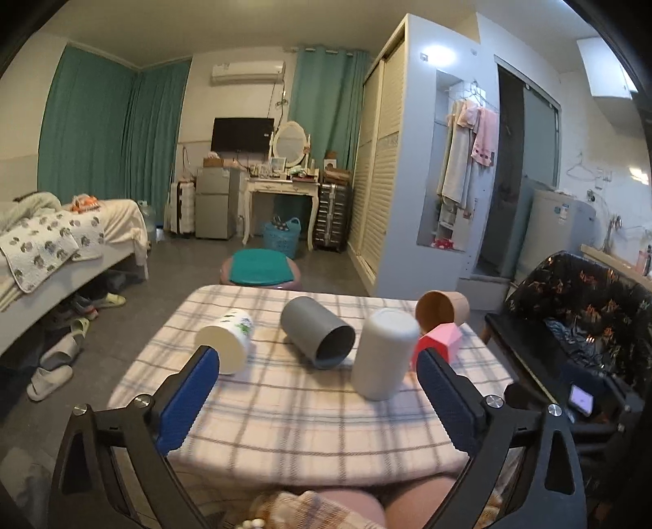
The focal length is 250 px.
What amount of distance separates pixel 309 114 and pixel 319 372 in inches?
114.75

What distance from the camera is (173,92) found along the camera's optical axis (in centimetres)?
222.6

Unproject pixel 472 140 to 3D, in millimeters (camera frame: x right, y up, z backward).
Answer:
(950, 845, -1141)

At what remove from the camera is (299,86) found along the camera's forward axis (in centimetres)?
227.9

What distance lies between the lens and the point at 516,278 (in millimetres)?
1540

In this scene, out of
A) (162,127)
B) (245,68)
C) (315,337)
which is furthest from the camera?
(162,127)

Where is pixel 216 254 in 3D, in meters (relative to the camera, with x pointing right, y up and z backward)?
(-0.935, 0.224, -2.219)

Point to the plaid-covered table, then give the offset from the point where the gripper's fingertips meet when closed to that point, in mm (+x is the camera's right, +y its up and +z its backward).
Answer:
[310, 423], offset (-7, -125, -113)

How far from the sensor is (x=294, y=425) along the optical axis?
0.786 feet

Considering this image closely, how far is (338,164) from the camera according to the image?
266.9cm

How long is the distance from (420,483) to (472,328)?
5.252 ft

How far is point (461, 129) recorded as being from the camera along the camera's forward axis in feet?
3.705

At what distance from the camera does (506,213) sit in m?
2.009

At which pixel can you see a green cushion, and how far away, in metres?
(261,271), 0.746 metres

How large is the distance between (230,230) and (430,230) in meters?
2.139

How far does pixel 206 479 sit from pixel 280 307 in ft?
1.103

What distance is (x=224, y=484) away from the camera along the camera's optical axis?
0.597ft

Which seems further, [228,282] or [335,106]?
[335,106]

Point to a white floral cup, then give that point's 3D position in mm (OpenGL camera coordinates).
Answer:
(226, 340), at (-108, -74, -280)

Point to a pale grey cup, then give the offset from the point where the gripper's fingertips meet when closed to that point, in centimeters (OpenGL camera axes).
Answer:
(385, 352), offset (7.5, -4.6, -12.8)

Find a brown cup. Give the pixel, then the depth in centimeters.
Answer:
[442,307], 46.6 centimeters

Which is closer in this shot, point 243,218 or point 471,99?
point 471,99

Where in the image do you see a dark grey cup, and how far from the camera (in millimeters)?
(318, 332), 313 millimeters
